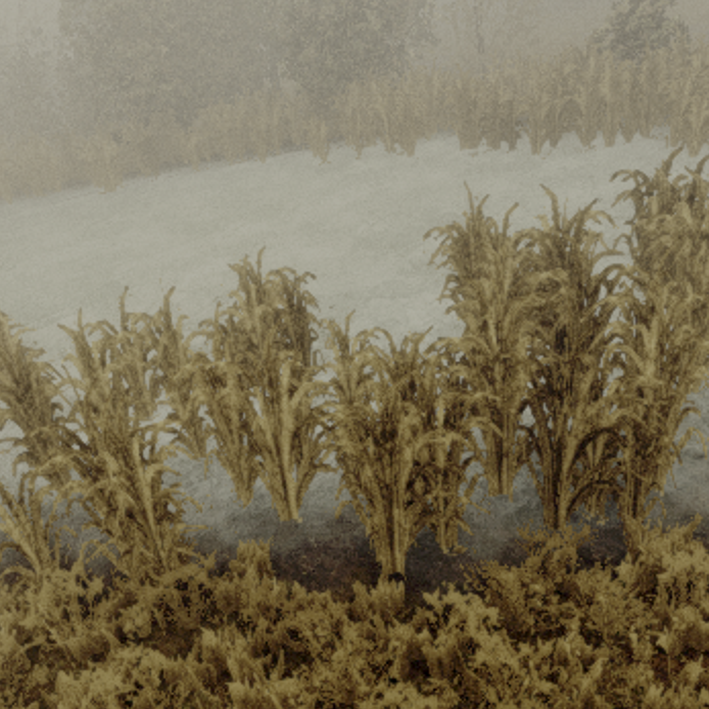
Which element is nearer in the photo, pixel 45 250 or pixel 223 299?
pixel 223 299

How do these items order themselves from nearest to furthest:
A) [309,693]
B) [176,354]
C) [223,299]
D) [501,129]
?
[309,693] → [176,354] → [223,299] → [501,129]

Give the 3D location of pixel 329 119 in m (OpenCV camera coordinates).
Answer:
(-1.05, -8.02, 23.23)

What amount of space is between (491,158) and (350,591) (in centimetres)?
1440

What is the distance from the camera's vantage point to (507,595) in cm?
482

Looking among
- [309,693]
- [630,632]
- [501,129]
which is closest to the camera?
[309,693]

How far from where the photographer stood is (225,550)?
600cm

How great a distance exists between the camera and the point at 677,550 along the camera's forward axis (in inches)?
209

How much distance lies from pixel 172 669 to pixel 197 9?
24.4 m

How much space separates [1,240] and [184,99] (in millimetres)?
8965

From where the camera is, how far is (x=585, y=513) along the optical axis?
6.12m

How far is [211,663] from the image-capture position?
4.76 meters

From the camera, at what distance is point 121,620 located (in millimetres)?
5001

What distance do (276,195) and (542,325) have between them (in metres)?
12.2

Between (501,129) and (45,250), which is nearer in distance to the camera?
(45,250)

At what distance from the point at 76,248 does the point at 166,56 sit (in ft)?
31.5

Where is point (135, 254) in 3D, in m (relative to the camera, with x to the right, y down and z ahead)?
(-5.30, -2.38, 15.17)

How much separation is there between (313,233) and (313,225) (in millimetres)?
582

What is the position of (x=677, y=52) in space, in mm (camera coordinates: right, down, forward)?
(7497, -7182, 17776)

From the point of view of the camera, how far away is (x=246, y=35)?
84.6 feet

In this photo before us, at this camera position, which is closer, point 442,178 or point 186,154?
point 442,178

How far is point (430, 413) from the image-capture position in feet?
17.2

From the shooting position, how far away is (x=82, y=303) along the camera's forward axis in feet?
41.8
